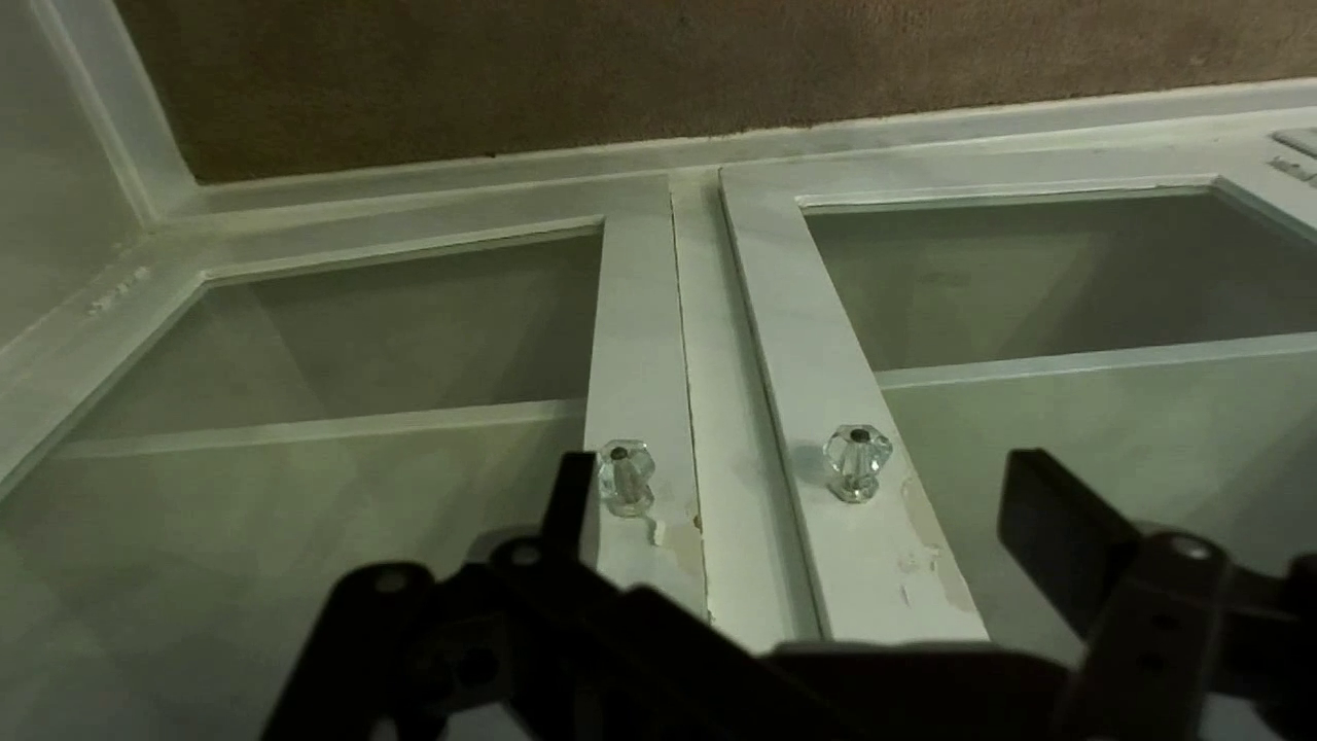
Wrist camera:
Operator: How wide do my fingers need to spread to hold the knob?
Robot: 27 millimetres.
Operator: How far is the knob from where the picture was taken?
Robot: 337 millimetres.
